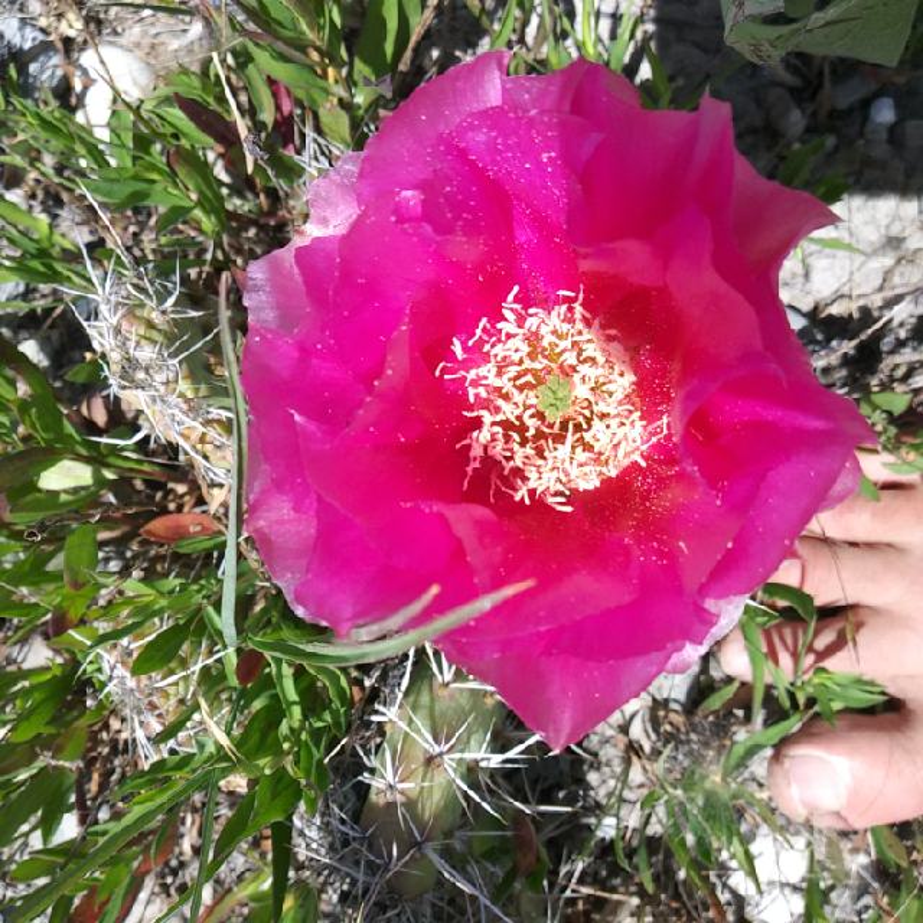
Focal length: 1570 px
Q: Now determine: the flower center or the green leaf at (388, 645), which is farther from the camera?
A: flower center
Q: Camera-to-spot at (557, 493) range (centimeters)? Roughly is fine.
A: 24
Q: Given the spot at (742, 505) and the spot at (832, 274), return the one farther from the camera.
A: spot at (832, 274)
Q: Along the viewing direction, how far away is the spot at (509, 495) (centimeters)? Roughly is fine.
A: 24
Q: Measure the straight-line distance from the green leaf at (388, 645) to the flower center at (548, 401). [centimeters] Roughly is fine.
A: 6
